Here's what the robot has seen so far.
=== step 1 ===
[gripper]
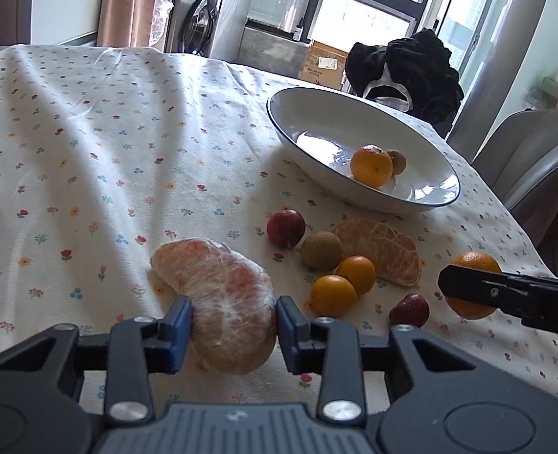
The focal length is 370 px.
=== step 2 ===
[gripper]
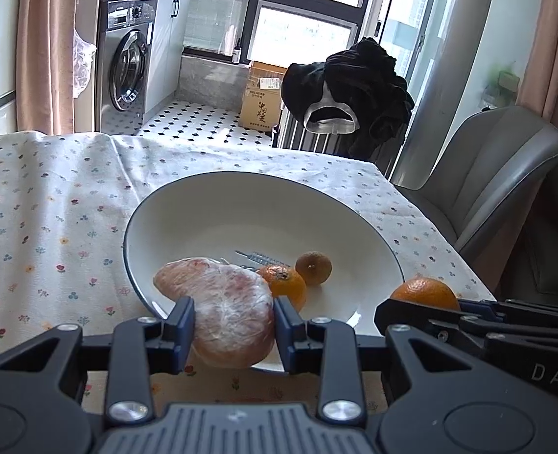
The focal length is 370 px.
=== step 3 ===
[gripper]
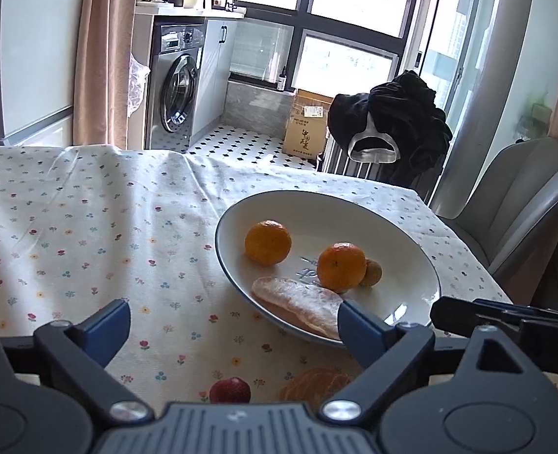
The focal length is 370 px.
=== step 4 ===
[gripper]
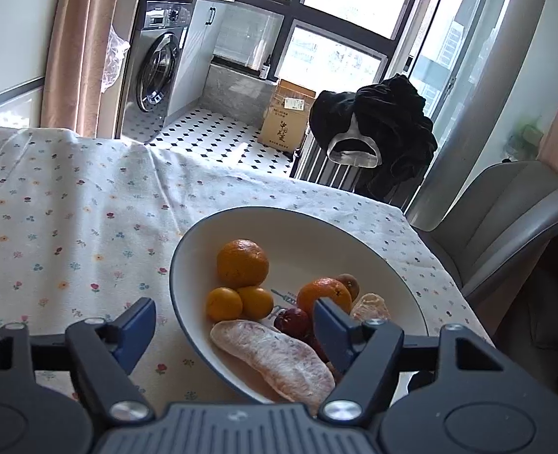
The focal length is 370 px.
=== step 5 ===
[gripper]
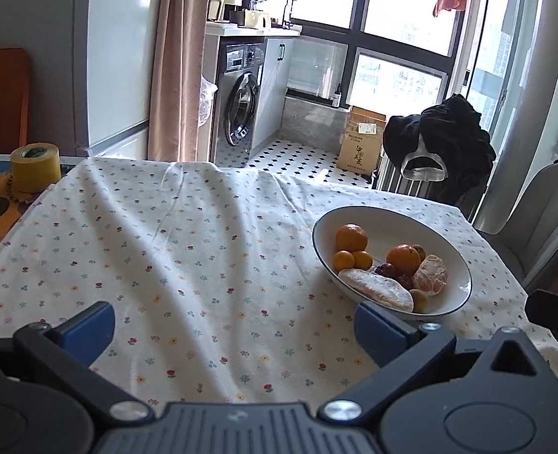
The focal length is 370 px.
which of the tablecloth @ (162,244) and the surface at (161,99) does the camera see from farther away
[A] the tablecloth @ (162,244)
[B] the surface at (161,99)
B
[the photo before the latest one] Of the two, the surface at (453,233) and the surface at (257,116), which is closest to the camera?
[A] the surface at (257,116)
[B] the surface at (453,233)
B
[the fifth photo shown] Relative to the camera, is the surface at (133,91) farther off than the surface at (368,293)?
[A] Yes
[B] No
A
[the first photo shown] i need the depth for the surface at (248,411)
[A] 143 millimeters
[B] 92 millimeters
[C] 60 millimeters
C
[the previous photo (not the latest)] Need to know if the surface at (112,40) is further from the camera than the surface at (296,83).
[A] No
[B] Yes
A
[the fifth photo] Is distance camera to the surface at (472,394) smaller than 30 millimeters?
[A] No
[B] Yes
A
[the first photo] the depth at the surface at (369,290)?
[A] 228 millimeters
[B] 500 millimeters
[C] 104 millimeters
A
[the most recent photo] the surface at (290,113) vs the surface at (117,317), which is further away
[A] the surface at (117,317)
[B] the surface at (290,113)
B
